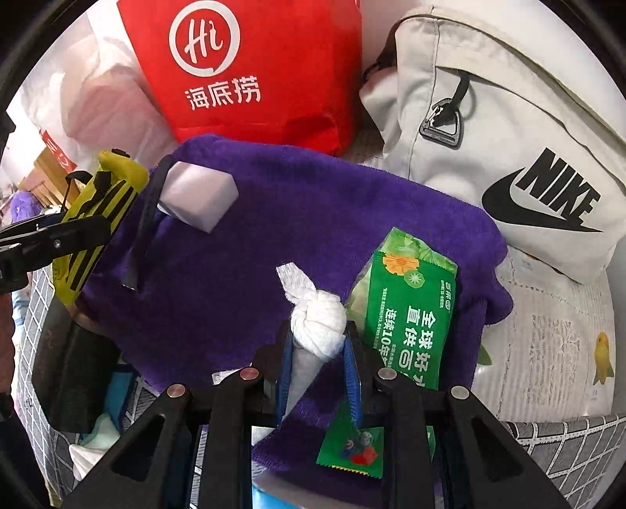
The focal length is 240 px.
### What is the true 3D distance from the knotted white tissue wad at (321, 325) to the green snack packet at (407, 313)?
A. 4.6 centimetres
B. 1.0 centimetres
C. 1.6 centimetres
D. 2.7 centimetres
A.

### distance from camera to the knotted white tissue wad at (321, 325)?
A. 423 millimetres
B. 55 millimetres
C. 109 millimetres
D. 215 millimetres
C.

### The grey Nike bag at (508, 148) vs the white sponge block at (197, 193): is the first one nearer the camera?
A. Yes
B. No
A.

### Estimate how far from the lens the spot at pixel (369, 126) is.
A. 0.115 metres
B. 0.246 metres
B.

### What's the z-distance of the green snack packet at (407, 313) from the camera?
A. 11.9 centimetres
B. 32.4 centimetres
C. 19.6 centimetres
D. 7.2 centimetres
A.

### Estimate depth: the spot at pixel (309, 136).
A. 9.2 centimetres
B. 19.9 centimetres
B.

